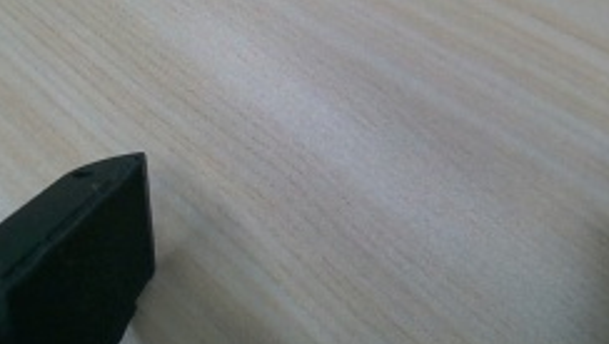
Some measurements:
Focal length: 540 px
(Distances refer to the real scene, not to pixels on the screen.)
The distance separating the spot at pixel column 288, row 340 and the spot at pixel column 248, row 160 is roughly 0.036 m.
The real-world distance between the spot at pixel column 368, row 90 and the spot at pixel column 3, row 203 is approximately 0.078 m.
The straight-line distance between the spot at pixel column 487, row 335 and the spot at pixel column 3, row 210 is 0.096 m.
